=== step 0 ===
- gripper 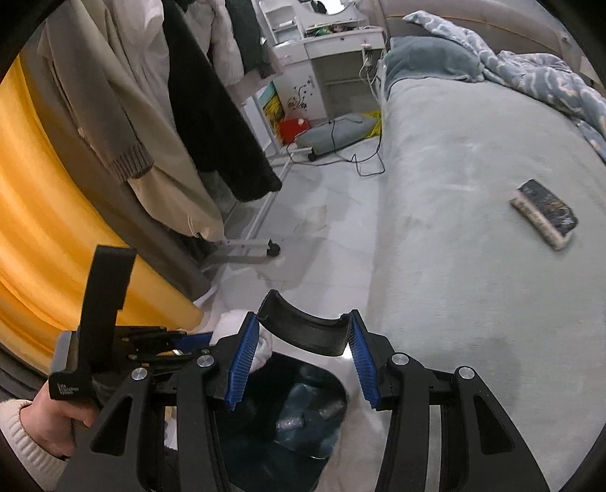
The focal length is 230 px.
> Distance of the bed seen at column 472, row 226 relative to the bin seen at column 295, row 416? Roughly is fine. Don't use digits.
Five hundred twelve millimetres
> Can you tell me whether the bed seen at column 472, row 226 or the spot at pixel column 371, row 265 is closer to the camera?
The bed seen at column 472, row 226
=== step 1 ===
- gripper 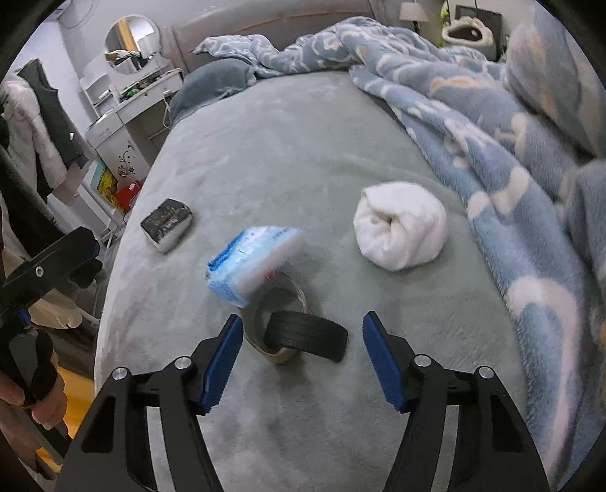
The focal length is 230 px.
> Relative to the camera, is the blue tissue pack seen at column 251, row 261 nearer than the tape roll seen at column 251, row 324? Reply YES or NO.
YES
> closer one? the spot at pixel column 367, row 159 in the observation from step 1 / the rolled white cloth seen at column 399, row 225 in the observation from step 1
The rolled white cloth seen at column 399, row 225 in the observation from step 1
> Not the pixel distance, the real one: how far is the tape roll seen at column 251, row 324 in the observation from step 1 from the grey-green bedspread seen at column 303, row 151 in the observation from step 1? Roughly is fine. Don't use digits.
Two hundred fourteen millimetres
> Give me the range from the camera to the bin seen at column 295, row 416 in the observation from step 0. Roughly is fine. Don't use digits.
Four hundred forty-three millimetres
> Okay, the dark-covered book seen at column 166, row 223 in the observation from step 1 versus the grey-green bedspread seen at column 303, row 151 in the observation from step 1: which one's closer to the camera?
The dark-covered book
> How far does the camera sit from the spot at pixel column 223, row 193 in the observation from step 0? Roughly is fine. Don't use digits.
Seven hundred sixty-three millimetres
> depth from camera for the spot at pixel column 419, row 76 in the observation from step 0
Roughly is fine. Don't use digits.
Five hundred forty-seven millimetres
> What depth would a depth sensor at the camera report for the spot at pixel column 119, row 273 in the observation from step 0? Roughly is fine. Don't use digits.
One hundred three millimetres
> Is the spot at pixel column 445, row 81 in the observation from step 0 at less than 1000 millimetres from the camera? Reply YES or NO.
YES
